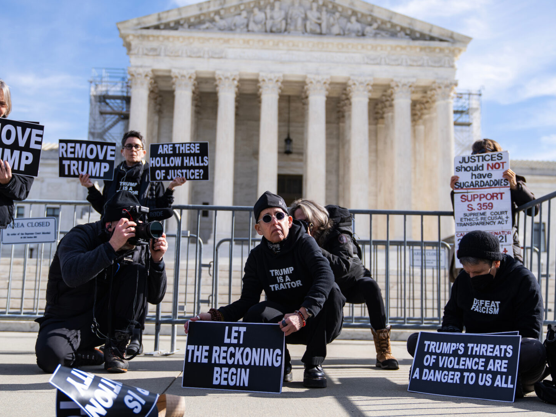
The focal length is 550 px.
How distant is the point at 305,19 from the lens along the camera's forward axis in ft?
93.2

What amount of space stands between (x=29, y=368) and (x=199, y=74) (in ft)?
79.4

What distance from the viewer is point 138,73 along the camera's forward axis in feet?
87.0

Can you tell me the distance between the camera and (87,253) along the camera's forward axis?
13.4ft

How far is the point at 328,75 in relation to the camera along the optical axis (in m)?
27.3

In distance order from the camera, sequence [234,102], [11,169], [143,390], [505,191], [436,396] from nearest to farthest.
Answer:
[143,390]
[436,396]
[11,169]
[505,191]
[234,102]

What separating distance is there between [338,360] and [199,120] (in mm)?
26611

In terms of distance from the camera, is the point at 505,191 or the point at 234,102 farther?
the point at 234,102

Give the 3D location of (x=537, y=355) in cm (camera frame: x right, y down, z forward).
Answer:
(185, 105, 393)

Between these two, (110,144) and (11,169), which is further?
(110,144)

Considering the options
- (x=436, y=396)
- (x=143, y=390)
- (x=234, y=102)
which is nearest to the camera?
(x=143, y=390)

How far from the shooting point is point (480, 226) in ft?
20.5

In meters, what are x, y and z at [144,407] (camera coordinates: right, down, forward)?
(-0.63, 0.93, 2.55)

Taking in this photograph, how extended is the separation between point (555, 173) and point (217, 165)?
71.3ft

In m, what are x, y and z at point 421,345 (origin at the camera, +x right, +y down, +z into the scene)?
(1.09, 1.04, 4.17)

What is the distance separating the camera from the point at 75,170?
21.8 feet

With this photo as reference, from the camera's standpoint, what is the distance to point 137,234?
4.03 metres

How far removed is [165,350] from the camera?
20.3 feet

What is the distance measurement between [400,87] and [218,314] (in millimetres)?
25156

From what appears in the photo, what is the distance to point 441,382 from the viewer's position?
397cm

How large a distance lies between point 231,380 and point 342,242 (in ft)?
5.99

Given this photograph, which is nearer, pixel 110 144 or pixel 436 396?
pixel 436 396

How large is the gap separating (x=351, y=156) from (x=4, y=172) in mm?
22796
